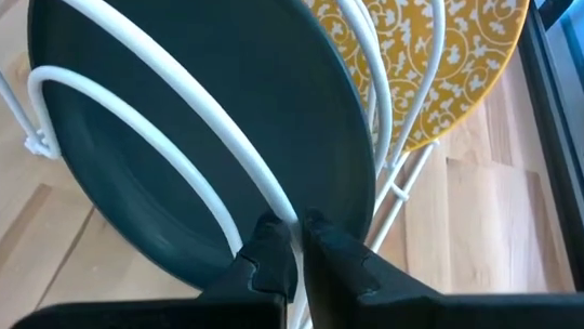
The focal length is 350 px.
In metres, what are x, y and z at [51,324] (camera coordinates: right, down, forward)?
(-0.023, 0.016, 0.033)

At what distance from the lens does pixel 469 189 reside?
305 millimetres

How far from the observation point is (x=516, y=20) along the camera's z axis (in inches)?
8.17

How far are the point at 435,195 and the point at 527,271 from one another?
8.5 centimetres

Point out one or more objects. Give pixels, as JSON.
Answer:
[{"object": "dark plate", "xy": [198, 136]}]

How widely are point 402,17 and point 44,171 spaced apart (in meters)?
0.271

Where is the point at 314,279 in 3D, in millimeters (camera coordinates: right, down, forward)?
(5, 27, 82)

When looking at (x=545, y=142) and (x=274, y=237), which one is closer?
(x=274, y=237)

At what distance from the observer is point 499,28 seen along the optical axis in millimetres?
213

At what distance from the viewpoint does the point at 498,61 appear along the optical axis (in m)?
0.217

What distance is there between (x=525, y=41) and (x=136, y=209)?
1.526 feet

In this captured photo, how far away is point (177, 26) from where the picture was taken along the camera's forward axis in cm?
12.6

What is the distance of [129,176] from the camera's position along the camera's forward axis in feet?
0.586

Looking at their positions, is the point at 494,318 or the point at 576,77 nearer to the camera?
the point at 494,318

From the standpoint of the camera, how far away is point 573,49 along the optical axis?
2.013 m

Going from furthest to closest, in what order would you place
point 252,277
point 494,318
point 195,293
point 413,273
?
1. point 413,273
2. point 195,293
3. point 252,277
4. point 494,318

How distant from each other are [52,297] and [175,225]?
9.9 cm

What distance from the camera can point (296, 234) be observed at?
0.093 metres
